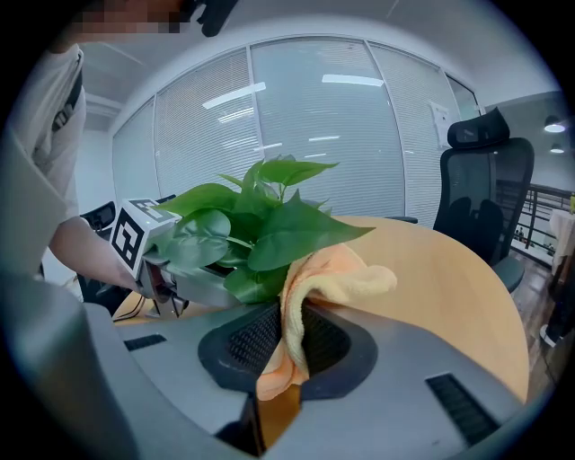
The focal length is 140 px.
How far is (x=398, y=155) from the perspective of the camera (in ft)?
2.81

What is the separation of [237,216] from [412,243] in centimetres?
44.9

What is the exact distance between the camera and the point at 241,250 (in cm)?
12.1

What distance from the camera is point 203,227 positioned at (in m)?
0.12

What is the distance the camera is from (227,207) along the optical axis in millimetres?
125

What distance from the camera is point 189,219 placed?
119 millimetres

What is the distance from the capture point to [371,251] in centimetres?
32.6

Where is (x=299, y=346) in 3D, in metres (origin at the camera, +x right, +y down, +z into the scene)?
(0.008, 0.089, 0.085)

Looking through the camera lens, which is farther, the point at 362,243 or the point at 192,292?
the point at 362,243

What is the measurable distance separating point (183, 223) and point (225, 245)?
0.06 m

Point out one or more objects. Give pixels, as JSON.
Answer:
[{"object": "soft orange-yellow cloth", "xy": [337, 274]}, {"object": "black office chair", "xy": [482, 180]}]

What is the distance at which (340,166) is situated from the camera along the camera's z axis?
0.92 meters

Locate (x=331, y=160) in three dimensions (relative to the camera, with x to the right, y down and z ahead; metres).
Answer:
(0.308, -0.513, 0.914)

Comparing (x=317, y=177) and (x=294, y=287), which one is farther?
(x=317, y=177)

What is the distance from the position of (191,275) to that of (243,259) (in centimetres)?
5.9

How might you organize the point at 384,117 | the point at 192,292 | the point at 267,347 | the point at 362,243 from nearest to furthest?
the point at 267,347 < the point at 192,292 < the point at 362,243 < the point at 384,117

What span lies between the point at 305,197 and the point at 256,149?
1.701ft

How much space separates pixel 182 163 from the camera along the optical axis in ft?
3.15
